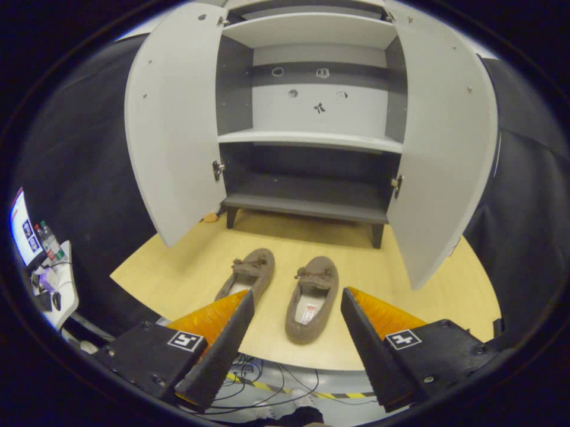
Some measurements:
The depth of the surface at [136, 260] is 48.3 cm.
The surface at [199, 295] lies at roughly 40.2 cm from the camera.
The depth of the surface at [387, 308] is 9.7 cm.
The surface at [250, 193] has a depth from the camera of 59.2 cm.
The camera sees the surface at [400, 195] at a depth of 37.1 cm.
The surface at [402, 107] appears at a camera distance of 37.1 cm.
The surface at [442, 279] appears at a camera distance of 39.8 cm.
